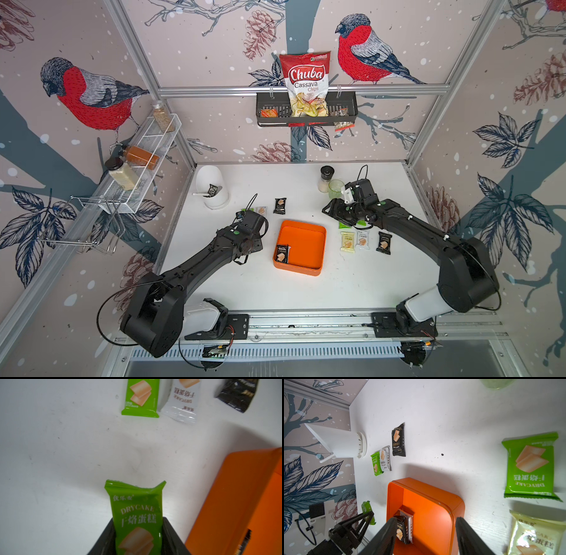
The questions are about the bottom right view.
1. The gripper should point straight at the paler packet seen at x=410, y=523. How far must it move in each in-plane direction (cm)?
Correction is 4.2 cm left and 17.1 cm down.
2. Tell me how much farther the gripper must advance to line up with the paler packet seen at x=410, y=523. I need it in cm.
11.7 cm more.
